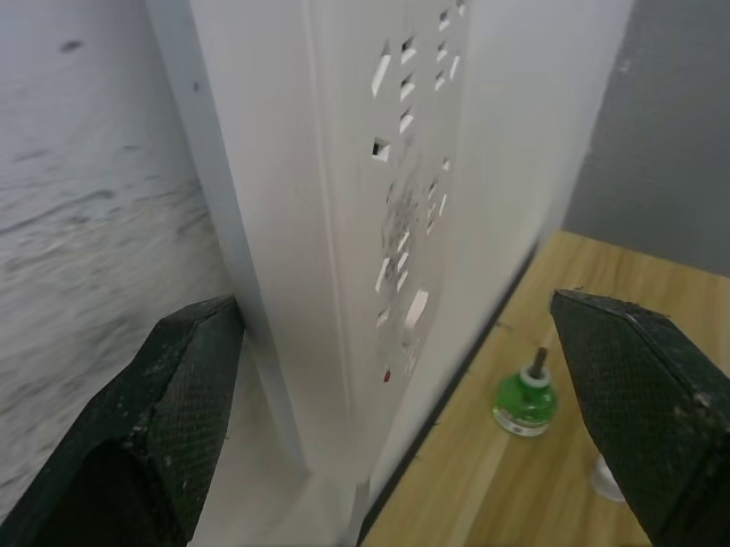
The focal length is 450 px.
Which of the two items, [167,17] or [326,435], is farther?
[326,435]

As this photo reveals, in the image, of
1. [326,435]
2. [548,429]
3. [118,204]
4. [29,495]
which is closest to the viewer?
[29,495]

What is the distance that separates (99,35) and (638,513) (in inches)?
4.34

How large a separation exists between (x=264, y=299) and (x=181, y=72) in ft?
0.138

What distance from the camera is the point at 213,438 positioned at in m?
0.081

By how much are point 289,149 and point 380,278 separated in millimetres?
41

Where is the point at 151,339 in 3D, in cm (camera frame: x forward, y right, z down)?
(8.0, -3.8, 1.2)

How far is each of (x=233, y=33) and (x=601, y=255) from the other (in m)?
0.562

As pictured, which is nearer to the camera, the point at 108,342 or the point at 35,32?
the point at 35,32

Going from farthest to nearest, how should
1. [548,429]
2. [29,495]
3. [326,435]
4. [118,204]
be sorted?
[548,429], [326,435], [118,204], [29,495]

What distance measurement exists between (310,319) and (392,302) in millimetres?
31

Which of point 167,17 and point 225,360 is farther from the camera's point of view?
point 225,360

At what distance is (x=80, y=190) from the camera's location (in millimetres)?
72

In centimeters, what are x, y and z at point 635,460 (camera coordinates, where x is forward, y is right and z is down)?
(7.0, 4.3, 3.0)

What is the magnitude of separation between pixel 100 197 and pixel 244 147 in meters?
0.026

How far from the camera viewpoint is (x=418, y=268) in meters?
0.133

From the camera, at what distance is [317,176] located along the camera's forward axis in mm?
73

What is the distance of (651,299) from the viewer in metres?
0.466

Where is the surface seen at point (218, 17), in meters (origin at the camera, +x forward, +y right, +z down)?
(0.062, -0.020, -0.035)

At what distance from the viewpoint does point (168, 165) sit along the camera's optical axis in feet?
0.268

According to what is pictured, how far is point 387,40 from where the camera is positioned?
0.264 feet

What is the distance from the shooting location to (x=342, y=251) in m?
0.083

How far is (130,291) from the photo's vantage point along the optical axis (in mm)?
84
